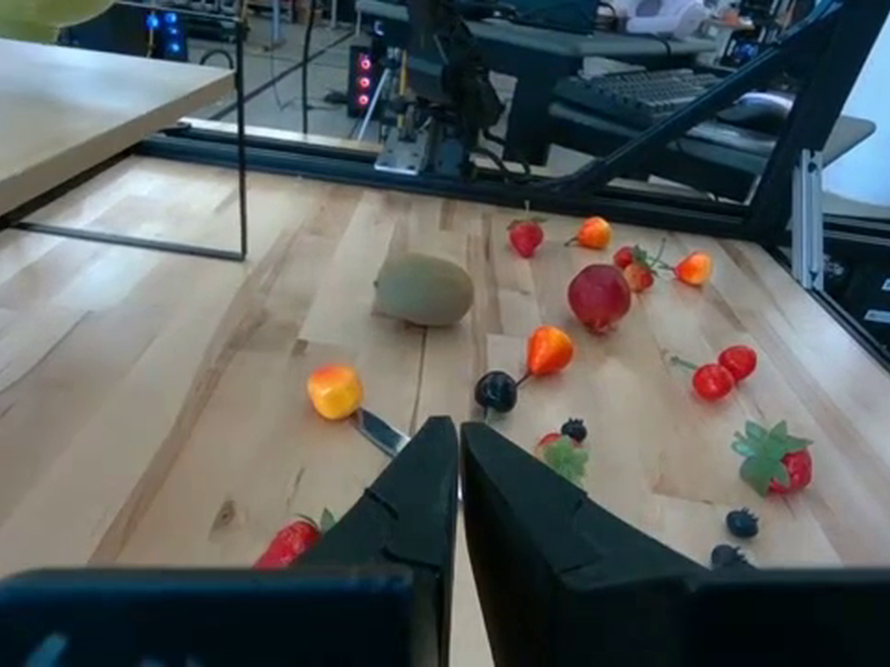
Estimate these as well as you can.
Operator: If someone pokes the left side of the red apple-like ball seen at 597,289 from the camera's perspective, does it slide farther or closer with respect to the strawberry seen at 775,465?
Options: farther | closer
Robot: closer
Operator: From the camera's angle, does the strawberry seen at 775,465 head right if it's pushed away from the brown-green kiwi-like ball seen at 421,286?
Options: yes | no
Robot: yes
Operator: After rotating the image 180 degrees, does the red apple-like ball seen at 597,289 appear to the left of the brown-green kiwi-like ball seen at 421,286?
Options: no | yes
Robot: yes
